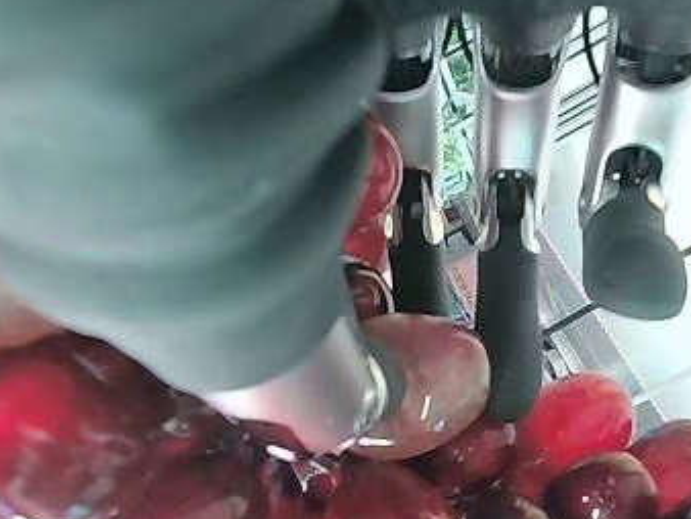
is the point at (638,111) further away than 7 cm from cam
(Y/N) Y
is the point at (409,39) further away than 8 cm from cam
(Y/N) Y
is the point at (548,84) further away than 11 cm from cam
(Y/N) Y
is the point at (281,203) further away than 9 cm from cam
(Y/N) N
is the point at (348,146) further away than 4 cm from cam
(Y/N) Y
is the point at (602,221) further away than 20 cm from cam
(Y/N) N
